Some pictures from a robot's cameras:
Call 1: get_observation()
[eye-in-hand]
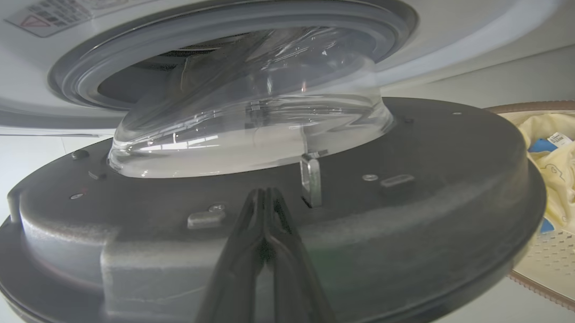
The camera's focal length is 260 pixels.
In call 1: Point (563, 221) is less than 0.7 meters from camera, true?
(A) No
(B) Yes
(B) Yes
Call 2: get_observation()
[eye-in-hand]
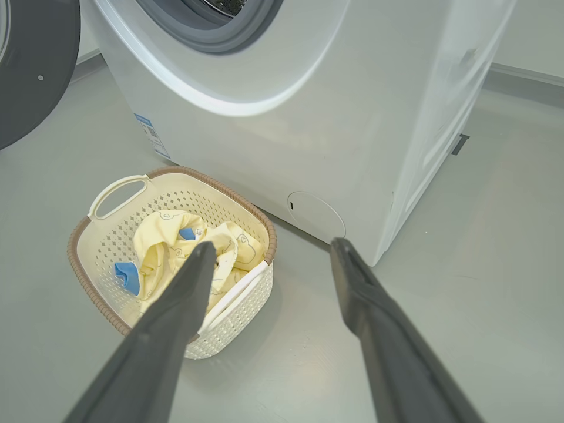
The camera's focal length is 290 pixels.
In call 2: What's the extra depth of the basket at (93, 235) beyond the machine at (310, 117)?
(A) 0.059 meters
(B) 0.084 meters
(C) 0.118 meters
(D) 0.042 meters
(C) 0.118 meters
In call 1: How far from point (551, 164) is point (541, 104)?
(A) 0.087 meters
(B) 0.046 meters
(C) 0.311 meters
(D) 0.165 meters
(A) 0.087 meters
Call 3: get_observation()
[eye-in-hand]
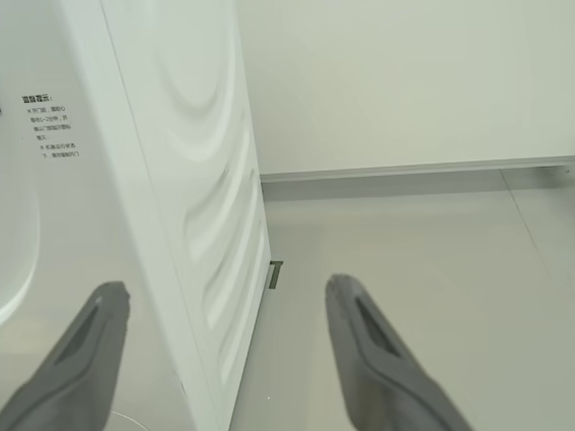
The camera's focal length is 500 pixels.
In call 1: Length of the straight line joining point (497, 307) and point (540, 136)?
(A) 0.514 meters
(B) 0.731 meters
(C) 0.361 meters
(C) 0.361 meters
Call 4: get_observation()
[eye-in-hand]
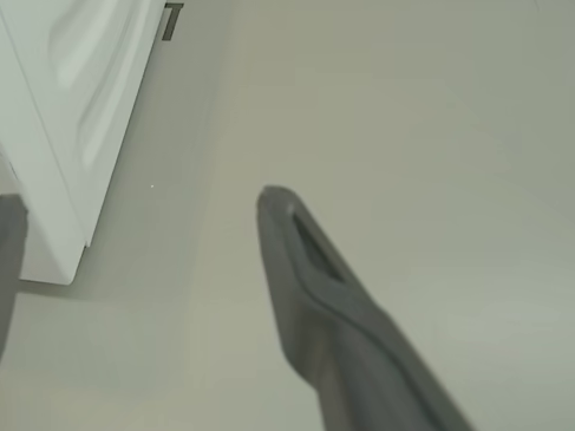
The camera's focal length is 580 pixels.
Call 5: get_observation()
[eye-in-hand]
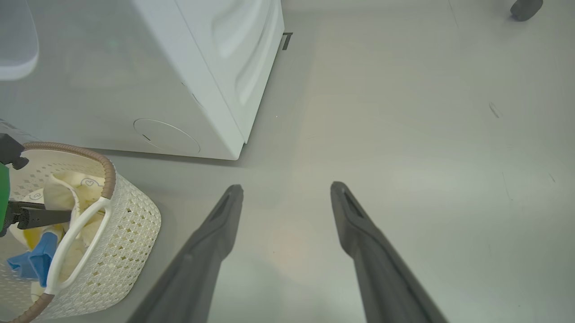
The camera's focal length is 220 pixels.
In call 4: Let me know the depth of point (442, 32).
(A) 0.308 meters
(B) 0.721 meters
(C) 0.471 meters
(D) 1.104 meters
(B) 0.721 meters
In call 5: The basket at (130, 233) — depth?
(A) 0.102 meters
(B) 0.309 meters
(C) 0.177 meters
(B) 0.309 meters
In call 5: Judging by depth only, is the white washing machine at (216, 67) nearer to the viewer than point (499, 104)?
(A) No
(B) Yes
(B) Yes
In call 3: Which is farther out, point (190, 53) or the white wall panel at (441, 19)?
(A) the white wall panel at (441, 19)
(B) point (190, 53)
(A) the white wall panel at (441, 19)
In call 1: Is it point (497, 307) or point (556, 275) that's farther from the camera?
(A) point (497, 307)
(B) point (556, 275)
(A) point (497, 307)
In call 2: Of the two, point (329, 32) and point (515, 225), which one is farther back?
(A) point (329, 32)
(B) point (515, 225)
(B) point (515, 225)
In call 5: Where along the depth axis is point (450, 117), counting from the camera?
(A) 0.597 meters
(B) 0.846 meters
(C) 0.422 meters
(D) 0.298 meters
(C) 0.422 meters
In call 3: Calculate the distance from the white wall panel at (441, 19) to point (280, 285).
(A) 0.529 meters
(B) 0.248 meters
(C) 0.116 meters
(A) 0.529 meters
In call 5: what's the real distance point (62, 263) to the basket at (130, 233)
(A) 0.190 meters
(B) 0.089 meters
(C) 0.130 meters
(B) 0.089 meters
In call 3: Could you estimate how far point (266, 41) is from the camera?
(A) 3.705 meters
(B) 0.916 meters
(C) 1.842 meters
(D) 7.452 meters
(B) 0.916 meters
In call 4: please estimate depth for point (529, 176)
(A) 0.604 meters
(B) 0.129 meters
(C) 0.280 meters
(A) 0.604 meters
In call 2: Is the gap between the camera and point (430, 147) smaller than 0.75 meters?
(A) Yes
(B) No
(A) Yes
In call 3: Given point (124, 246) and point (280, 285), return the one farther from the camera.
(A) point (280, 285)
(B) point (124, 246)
(A) point (280, 285)
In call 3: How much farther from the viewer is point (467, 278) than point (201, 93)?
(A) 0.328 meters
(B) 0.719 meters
(A) 0.328 meters
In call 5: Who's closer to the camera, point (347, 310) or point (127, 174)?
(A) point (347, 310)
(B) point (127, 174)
(A) point (347, 310)
